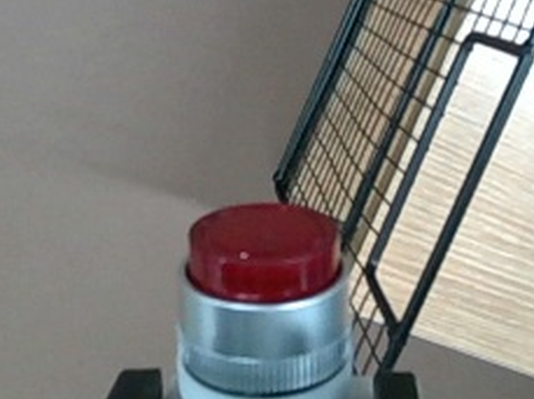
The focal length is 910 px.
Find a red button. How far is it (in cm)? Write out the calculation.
Position in the image: (255, 253)
Endpoints: (190, 253), (339, 253)
Span in pixels = 339 − 190 = 149 px
Actual span ≈ 2.3 cm
Depth = focal length × actual span / span in pixels = 910 × 2.3 / 149 = 14.0 cm
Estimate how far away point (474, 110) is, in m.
0.357
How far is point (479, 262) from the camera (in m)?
0.372
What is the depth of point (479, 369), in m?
0.561
